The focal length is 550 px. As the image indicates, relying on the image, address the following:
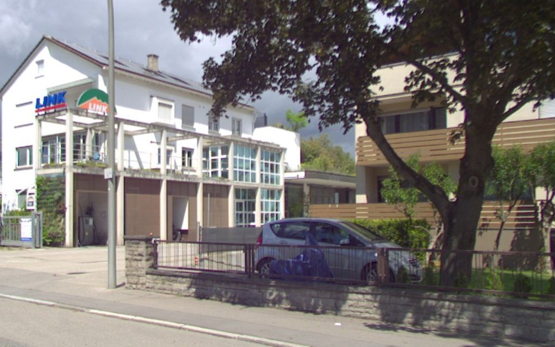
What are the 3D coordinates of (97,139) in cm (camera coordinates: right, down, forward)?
(-1004, -188, 2980)

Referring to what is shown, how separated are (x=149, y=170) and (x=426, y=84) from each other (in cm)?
2556

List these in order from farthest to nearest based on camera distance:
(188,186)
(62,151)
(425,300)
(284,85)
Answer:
1. (188,186)
2. (62,151)
3. (284,85)
4. (425,300)

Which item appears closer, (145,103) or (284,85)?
(284,85)

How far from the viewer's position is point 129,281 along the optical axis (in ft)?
42.2

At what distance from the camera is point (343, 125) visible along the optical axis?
8783mm

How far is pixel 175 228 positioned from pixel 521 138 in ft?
63.0

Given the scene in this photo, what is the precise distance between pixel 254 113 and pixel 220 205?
1040 cm

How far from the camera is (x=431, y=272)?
8751 millimetres

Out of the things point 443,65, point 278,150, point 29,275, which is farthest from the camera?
point 278,150

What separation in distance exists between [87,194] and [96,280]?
13.7 metres

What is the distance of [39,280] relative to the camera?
42.1 feet

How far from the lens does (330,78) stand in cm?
895

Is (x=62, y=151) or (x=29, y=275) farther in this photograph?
(x=62, y=151)

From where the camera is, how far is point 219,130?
4005 cm

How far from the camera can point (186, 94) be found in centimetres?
3641

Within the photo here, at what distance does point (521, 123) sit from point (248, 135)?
25036 mm

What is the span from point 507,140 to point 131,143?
784 inches

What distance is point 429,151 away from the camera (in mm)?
23793

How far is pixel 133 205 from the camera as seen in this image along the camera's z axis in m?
28.5

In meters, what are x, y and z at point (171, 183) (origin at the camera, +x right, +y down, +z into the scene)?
(-6.10, 0.53, 31.28)

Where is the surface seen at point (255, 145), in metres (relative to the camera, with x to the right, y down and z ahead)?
(-1.60, -1.91, 39.48)

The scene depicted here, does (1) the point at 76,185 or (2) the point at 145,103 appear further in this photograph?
(2) the point at 145,103
